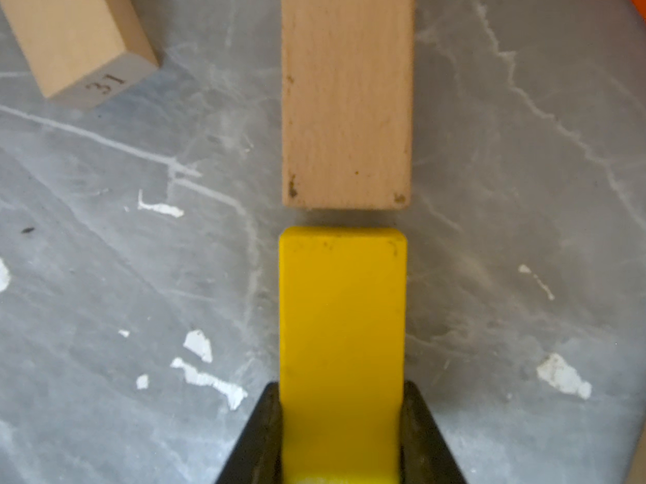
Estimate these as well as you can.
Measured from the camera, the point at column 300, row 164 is 79 mm away.
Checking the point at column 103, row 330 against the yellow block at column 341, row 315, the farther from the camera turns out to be the point at column 103, row 330.
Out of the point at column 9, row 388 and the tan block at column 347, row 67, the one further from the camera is the point at column 9, row 388.
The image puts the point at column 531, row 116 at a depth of 84 mm.
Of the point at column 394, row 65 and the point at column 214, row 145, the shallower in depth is the point at column 394, row 65.
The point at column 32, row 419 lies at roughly 116 mm from the camera.
